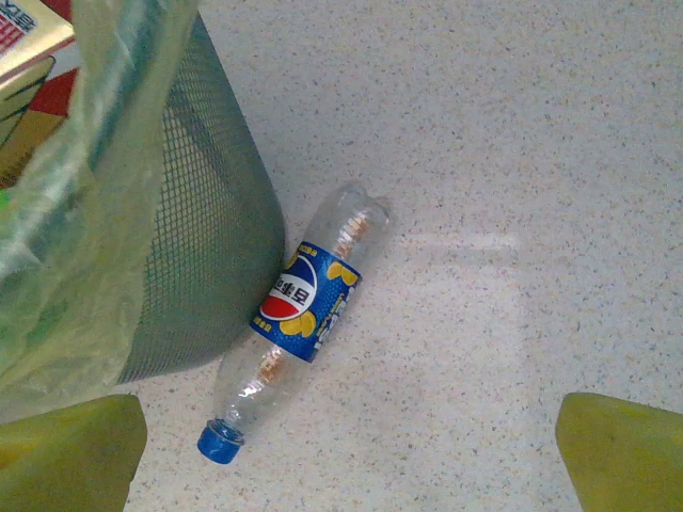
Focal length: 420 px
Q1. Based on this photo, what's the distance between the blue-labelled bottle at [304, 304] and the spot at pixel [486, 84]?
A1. Roughly 0.275 metres.

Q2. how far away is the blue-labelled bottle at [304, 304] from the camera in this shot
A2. 0.302 metres.

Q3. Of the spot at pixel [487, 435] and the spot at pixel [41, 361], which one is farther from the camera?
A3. The more distant is the spot at pixel [487, 435].

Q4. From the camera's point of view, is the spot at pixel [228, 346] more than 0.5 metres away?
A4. no

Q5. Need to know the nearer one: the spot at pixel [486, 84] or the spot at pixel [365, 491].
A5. The spot at pixel [365, 491], I think.

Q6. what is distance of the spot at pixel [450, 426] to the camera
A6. 0.331 metres or so.

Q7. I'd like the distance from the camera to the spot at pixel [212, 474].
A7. Roughly 0.336 metres.

